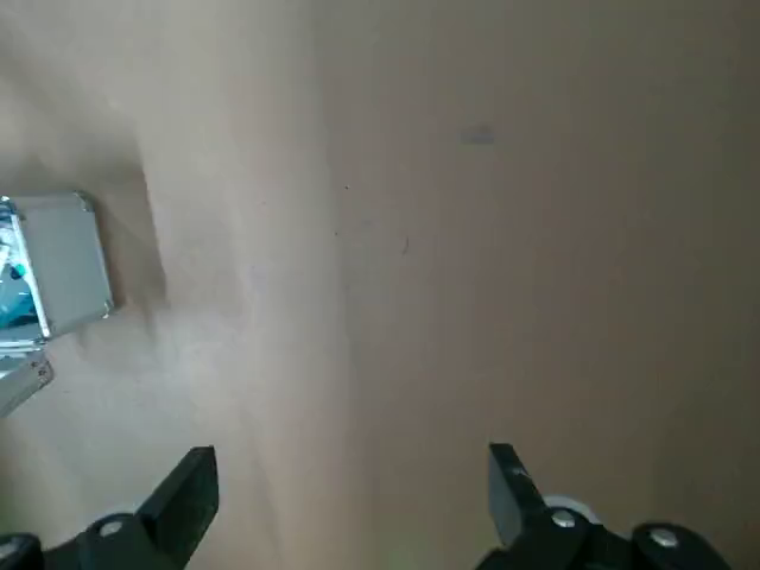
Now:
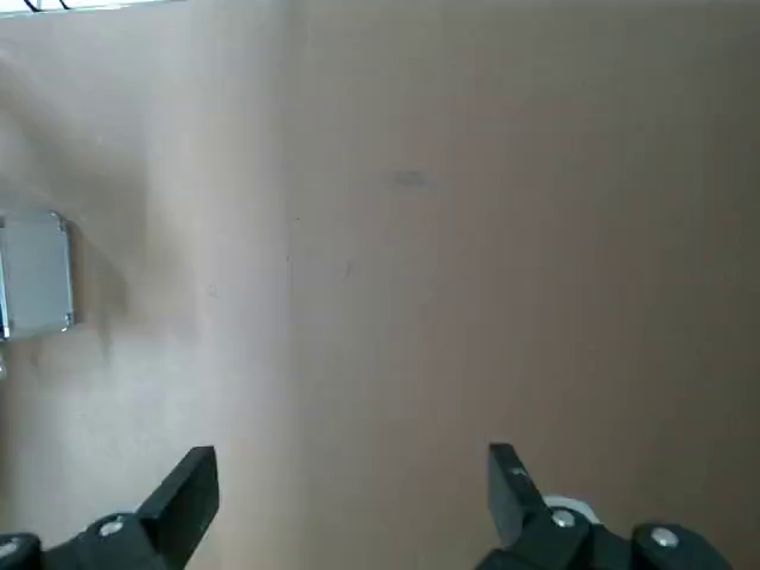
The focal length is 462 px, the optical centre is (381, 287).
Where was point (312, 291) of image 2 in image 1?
[367, 269]
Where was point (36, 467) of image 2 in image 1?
[98, 446]
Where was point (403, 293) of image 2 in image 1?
[470, 270]
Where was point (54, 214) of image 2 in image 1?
[77, 194]
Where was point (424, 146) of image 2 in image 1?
[497, 93]
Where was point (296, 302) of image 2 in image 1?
[349, 281]
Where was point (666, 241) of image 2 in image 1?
out of view
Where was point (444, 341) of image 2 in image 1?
[517, 322]
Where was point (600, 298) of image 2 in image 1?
[705, 272]
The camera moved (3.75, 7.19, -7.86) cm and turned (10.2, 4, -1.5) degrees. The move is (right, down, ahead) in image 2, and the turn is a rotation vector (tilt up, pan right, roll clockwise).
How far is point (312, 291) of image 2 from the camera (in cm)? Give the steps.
Same point in image 1: (367, 269)
Lens distortion: small
Without the rotation = (367, 269) rotated by (-10.2, -4, 1.5) degrees = (334, 351)
Disparity in y = 351 - 291 = 60 px
Pixels from centre = 351 - 287 = 64 px
Depth = (focal length * move down - pixels from centre * move ahead) / disparity = (462 * 7.19 - 64 * (-7.86)) / 60 = (3321.78 - (-503.04)) / 60 = 3824.82 / 60 = 63.7 cm
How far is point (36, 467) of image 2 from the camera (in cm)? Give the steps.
Same point in image 1: (98, 446)
Lens distortion: small
Without the rotation = (98, 446) rotated by (-10.2, -4, 1.5) degrees = (19, 547)
Disparity in y = 547 - 467 = 80 px
Pixels from centre = 547 - 287 = 260 px
Depth = (focal length * move down - pixels from centre * move ahead) / disparity = (462 * 7.19 - 260 * (-7.86)) / 80 = (3321.78 - (-2043.6)) / 80 = 5365.38 / 80 = 67.1 cm
